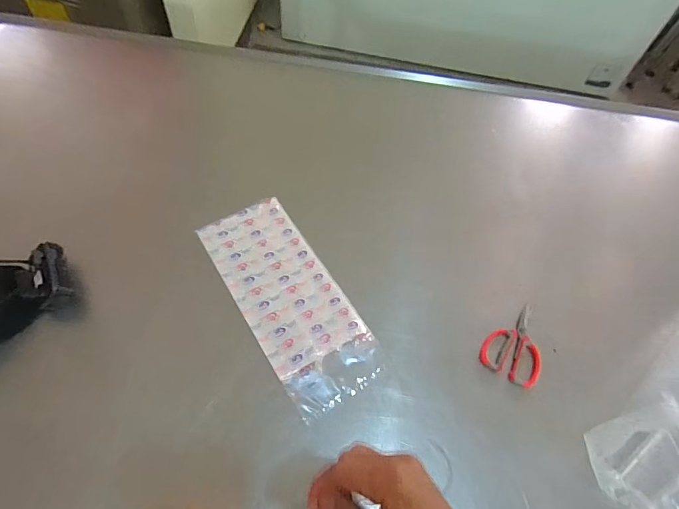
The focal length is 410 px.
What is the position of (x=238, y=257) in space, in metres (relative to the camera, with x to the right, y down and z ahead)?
(-0.173, 0.005, 0.701)

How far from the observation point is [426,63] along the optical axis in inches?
94.16

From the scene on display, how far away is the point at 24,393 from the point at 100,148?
1.588 feet

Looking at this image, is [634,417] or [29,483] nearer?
[634,417]

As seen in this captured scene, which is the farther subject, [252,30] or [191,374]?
[252,30]

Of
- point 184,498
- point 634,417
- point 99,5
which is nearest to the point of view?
point 634,417

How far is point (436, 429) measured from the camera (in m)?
0.581

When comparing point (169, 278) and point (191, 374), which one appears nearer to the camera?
point (191, 374)

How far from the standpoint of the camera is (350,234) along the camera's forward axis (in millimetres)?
860

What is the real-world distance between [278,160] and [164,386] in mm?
487

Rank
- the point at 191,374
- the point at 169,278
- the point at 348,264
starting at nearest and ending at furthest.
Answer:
the point at 191,374
the point at 169,278
the point at 348,264

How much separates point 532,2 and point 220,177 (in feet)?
6.813

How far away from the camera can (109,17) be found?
4.900 ft

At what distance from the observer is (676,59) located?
81.21 inches

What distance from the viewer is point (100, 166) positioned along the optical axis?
82.0 centimetres

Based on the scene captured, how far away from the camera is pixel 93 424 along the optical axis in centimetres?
56.4

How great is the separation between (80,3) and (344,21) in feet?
4.304

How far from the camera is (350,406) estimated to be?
0.588 meters

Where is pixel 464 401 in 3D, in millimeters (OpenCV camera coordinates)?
(183, 215, 601)

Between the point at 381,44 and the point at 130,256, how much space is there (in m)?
2.129

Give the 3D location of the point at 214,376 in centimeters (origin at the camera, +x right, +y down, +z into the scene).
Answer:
(-18.2, 17.7, 59.8)

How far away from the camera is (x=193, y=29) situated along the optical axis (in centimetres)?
168.8

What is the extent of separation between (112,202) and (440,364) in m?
0.667
